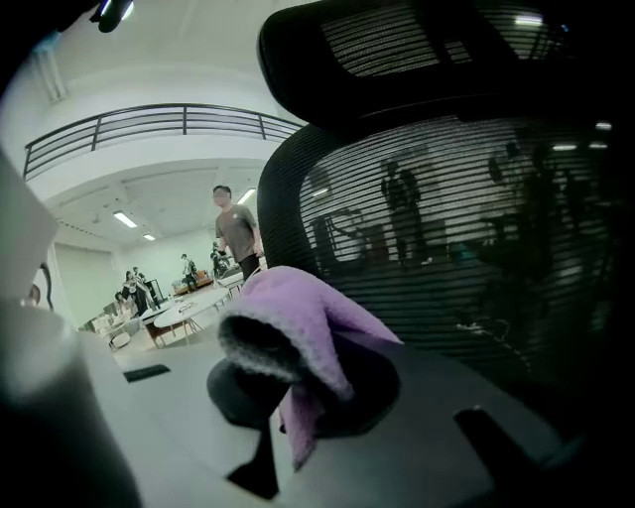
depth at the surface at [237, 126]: 2.10 m
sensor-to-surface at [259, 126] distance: 2.39 m
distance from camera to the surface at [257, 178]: 3.48 m
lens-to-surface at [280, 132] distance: 2.74 m
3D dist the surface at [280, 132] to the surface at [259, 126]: 0.52 m
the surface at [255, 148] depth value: 2.16 m
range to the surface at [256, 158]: 2.20 m
